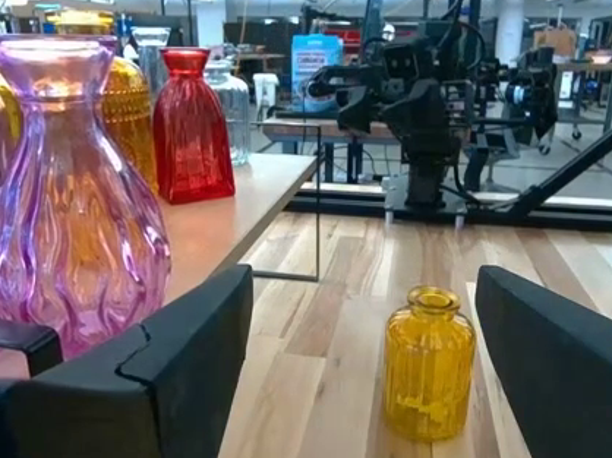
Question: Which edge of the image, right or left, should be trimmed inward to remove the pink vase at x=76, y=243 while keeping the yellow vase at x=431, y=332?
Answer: Left.

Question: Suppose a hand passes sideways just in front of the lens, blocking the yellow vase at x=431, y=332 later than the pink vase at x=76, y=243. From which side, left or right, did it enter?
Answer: Left.

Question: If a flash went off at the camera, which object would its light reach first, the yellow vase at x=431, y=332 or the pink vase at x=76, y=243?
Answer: The pink vase.

